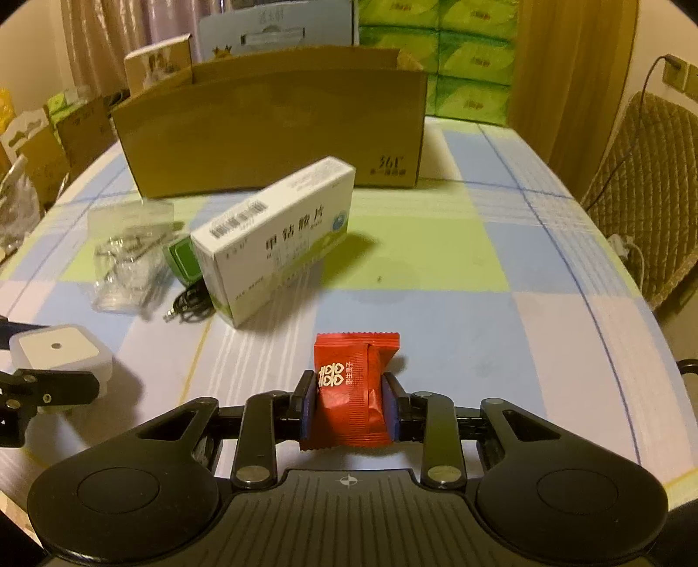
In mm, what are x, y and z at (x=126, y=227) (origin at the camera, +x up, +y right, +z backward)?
(71, -215, -258)

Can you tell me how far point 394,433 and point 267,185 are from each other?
0.30 m

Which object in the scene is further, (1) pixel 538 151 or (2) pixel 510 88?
(1) pixel 538 151

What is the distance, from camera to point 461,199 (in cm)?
31.9

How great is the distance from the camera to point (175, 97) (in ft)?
0.79

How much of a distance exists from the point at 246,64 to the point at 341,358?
47.3cm

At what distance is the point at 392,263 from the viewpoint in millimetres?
253

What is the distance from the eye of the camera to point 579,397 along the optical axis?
169 millimetres

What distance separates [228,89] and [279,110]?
2.13 inches

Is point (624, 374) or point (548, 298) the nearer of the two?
point (624, 374)

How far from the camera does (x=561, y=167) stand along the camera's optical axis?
0.74m

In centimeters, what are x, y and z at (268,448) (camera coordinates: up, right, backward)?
(-3.3, -1.8, -6.7)

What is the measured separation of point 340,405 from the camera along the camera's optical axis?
5.03 inches

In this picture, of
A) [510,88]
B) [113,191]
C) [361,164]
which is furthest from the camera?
[510,88]

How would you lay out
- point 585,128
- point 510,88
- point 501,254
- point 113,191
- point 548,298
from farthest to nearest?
point 585,128, point 510,88, point 113,191, point 501,254, point 548,298

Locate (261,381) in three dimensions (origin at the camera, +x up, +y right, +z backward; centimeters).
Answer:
(-4.8, -5.2, -18.6)

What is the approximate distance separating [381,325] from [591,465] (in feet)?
0.55

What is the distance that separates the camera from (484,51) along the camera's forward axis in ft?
1.24

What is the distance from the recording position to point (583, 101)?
57.6 cm

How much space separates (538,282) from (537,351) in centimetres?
7.1

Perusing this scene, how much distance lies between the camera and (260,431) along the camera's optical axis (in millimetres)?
74

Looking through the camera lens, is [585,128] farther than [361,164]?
Yes

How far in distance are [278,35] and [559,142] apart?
2.478 ft
